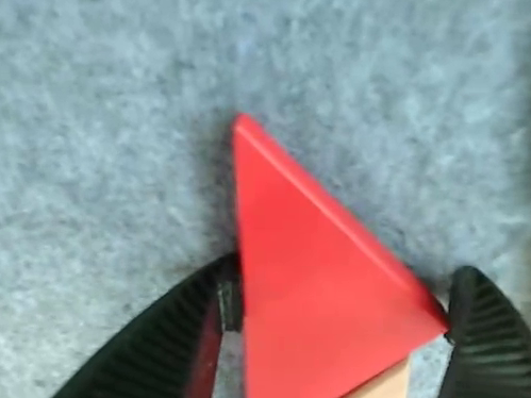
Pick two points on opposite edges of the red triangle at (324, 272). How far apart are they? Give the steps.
Physical span ≈ 3.7 cm
Edges: (243, 276), (407, 268)
Span in the image = √((407 − 243)² + (276 − 268)²) = 164 px
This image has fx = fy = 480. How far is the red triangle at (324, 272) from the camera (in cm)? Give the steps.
Distance = focal length × physical span / span in the image = 480 × 3.7 / 164 = 10.8 cm
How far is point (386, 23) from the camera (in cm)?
8.9
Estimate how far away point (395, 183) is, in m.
0.104
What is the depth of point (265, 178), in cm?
9.6
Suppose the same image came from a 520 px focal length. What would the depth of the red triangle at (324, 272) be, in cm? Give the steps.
Distance = focal length × physical span / span in the image = 520 × 3.7 / 164 = 11.7 cm
